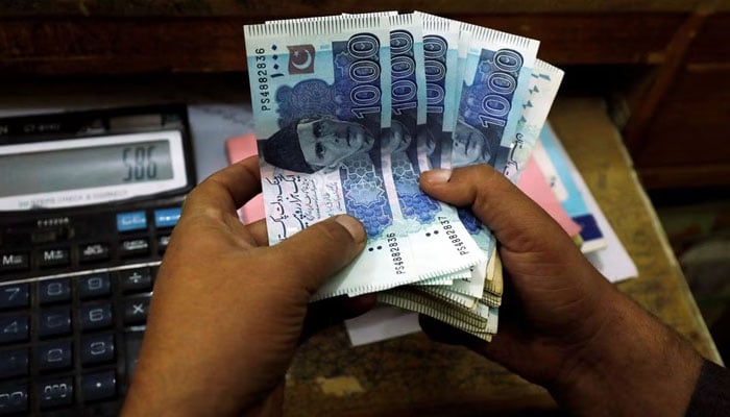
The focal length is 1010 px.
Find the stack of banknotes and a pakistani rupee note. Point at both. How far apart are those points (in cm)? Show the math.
Stack of banknotes: pixel (391, 137), depth ≈ 48.7 cm
Pakistani rupee note: pixel (337, 145), depth ≈ 48.3 cm
Offset in the image plane ≈ 2.6 cm
Depth offset = 48.7 − 48.3 = 0.4 cm
Total distance = √(offset in the image plane² + depth offset²) = √(2.6² + 0.4²) = 2.6 cm
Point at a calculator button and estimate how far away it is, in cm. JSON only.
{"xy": [132, 350], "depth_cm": 48.8}
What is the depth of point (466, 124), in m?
0.499
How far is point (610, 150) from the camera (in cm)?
63.0
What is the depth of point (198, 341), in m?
0.411
